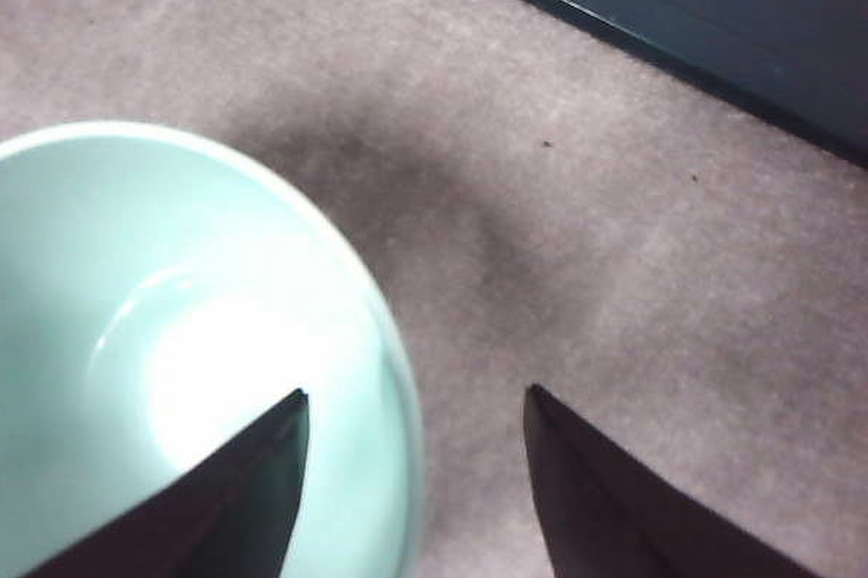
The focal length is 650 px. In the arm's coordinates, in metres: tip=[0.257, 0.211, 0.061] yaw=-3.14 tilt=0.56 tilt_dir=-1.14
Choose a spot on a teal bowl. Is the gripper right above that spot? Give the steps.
Teal bowl: pixel (144, 289)
Going straight down, the gripper lands at: (418, 409)
Gap right in the image ≈ -0.075 m
Gap up in the image ≈ 0.024 m
Image right, in the arm's axes = (cos(yaw), sin(yaw)) = (cos(-3.14), sin(-3.14)) = (-1.000, -0.002)
Image up, in the arm's axes = (-sin(yaw), cos(yaw)) = (0.002, -1.000)
Move = gap right × image right + gap up × image up = -0.075 × (-1.000, -0.002) + 0.024 × (0.002, -1.000) = (0.075, -0.024) m
New position = tip + move = (0.257, 0.211) + (0.075, -0.024) = (0.332, 0.187) m
Distance to move = √(0.075² + (-0.024)²) = 0.079 m
Lined up (within 0.02 m)? 0.079 ≥ 0.02, so no
